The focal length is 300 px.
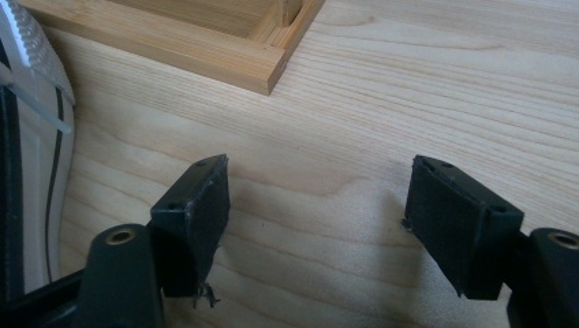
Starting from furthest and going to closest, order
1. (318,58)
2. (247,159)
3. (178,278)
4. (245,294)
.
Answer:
(318,58), (247,159), (245,294), (178,278)

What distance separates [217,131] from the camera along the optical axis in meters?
0.13

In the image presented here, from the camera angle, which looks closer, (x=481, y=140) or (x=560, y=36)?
(x=481, y=140)

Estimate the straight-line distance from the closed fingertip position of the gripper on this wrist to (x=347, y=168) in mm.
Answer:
15

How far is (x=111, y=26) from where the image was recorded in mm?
145

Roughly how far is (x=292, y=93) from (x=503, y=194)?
0.307 feet

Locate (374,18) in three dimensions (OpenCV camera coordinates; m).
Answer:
(0.047, -0.079, 0.162)

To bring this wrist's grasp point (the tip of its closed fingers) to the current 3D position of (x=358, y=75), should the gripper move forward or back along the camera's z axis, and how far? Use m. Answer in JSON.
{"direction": "forward", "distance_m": 0.029}

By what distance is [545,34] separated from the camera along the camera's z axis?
155mm

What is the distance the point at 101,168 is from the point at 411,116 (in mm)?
130

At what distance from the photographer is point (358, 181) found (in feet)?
0.37

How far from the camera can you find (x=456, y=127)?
12.6cm

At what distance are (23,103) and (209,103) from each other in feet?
0.21

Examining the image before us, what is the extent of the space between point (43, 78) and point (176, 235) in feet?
0.24

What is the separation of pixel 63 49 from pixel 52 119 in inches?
2.77

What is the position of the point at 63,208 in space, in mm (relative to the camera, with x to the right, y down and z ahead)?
(-84, 17, 109)

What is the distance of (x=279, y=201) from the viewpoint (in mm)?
110

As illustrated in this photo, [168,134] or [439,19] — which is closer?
[168,134]

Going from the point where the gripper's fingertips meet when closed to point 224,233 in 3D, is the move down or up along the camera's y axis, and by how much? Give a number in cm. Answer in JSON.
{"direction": "down", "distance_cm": 1.8}

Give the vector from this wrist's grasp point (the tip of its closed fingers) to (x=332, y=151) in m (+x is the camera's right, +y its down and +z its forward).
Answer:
(0.009, -0.012, 0.008)

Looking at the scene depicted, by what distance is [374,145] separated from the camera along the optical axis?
0.12 metres

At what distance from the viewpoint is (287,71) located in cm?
14.2

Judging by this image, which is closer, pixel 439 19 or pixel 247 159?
pixel 247 159

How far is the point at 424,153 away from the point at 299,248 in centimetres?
6.3

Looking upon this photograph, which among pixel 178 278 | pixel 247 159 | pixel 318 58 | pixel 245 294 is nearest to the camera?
pixel 178 278

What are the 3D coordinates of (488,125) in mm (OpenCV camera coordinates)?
(86, -17, 127)

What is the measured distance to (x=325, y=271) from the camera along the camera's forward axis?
9.8 cm
